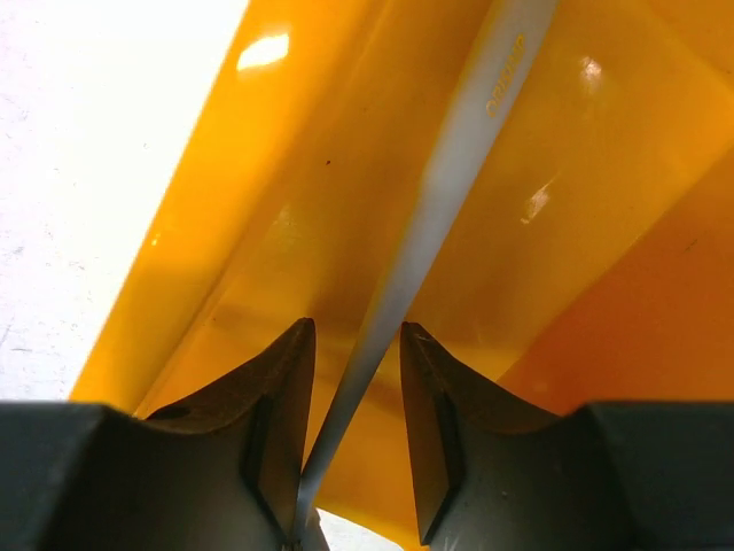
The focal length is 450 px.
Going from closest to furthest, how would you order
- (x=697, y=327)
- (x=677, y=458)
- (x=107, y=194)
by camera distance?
1. (x=677, y=458)
2. (x=697, y=327)
3. (x=107, y=194)

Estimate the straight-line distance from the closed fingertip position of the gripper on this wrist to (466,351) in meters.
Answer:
0.041

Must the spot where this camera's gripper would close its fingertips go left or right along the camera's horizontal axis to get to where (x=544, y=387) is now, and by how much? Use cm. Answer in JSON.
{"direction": "right", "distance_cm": 5.9}

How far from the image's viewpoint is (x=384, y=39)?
0.367 ft

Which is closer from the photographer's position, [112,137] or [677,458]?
[677,458]

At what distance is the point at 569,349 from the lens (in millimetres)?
141

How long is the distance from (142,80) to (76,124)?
2.4cm

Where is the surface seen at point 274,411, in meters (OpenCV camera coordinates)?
(-0.016, 0.024, 0.078)

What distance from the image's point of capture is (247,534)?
70mm

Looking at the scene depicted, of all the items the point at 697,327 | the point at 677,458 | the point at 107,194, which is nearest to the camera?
the point at 677,458

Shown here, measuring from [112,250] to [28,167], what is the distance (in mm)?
33

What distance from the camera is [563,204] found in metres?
0.132

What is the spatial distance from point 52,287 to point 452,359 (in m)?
0.135

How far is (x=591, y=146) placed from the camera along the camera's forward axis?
12.4cm

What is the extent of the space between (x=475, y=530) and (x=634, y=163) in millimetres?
111

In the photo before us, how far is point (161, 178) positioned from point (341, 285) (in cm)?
6.2

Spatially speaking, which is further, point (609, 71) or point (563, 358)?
point (563, 358)

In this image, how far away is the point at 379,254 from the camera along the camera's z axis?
140mm

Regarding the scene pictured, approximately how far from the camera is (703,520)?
29 millimetres

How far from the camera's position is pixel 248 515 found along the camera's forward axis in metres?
0.068

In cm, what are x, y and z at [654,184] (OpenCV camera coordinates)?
(8.3, -2.6, 12.9)

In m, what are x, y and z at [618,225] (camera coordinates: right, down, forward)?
(0.077, -0.015, 0.135)

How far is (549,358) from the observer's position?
146mm

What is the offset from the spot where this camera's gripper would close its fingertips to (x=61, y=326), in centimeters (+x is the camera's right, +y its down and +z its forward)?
(-10.5, 0.0, 0.9)

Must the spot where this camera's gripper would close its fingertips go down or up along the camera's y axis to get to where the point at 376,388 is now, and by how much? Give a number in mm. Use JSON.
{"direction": "down", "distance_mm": 23}

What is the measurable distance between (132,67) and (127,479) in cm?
11.6

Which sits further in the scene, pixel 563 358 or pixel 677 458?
pixel 563 358
